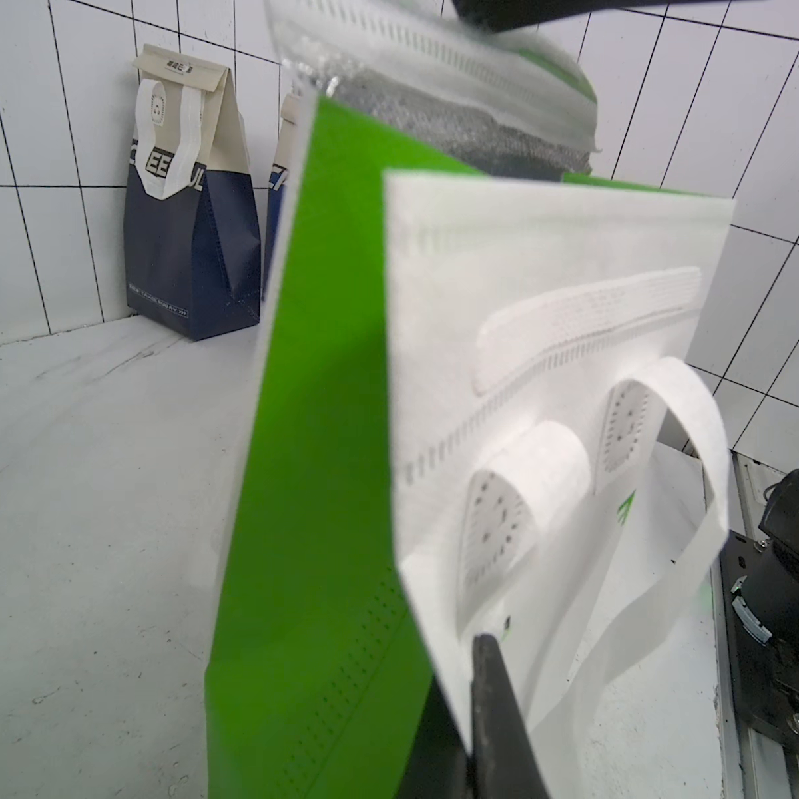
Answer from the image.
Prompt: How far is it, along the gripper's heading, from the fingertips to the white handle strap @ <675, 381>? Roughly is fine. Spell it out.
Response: sixty-seven millimetres

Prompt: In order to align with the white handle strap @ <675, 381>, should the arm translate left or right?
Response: right

